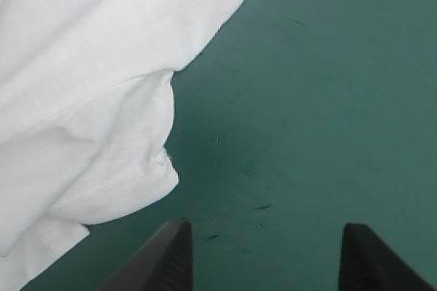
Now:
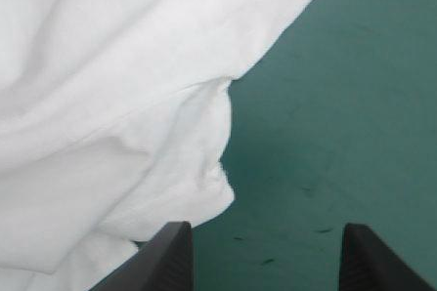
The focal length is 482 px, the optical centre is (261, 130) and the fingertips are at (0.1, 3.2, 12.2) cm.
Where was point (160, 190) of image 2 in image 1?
[107, 176]
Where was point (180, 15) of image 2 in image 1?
[122, 12]
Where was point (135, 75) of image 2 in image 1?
[80, 69]
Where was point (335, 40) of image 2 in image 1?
[271, 33]
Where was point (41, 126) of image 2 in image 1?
out of view
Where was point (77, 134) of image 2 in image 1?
[25, 125]
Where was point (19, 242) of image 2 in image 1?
out of view
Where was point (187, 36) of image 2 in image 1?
[129, 32]
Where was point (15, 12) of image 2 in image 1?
out of view
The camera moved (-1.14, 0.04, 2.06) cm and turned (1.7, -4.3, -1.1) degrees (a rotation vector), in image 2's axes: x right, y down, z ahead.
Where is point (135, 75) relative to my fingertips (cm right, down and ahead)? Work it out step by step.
Match in image 1: (80, 69)
Lens distortion: small
Corrected for the turn = (80, 69) rotated by (-1.7, 4.3, 1.1) degrees = (122, 82)
Disparity in x = 122 − 135 = -13 px
Pixels from centre = 122 − 261 = -139 px
Depth = (focal length × move right − pixels from centre × move ahead) ÷ disparity = (482 × (-1.14) − (-139) × 2.06) ÷ (-13) = (-549.48 − (-286.34)) ÷ (-13) = -263.14 ÷ (-13) = 20.2 cm
Right of the camera = (x − centre x) × depth ÷ focal length = (135 − 261) × 20.2 ÷ 482 = -5.3 cm
Down from the camera = (y − centre y) × depth ÷ focal length = (75 − 130) × 20.2 ÷ 482 = -2.3 cm
Offset = (right, down, depth) − fingertips = (-5.3, -2.3, 20.2) − (0.1, 3.2, 12.2) = (-5.4, -5.5, 8.0) cm
Would the fingertips close on that exact spot? no
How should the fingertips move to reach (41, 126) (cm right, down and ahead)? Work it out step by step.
Match in image 1: out of view, so can't triangulate
Estimated depth ≈ 20.9 cm
Right of the camera = (x − centre x) × depth ÷ focal length = (41 − 261) × 20.9 ÷ 482 = -9.5 cm
Down from the camera = (y − centre y) × depth ÷ focal length = (126 − 130) × 20.9 ÷ 482 = -0.2 cm
Offset = (right, down, depth) − fingertips = (-9.5, -0.2, 20.9) − (0.1, 3.2, 12.2) = (-9.6, -3.4, 8.7) cm
Would the fingertips close on that exact spot? no
